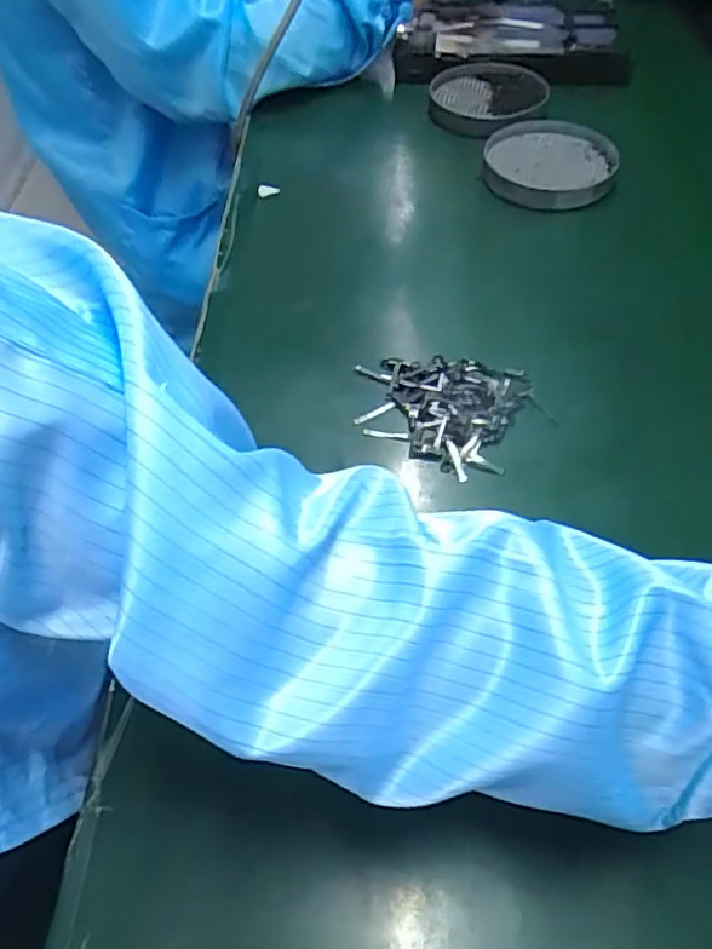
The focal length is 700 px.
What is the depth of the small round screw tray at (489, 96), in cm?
71.1
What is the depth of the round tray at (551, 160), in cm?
62.8
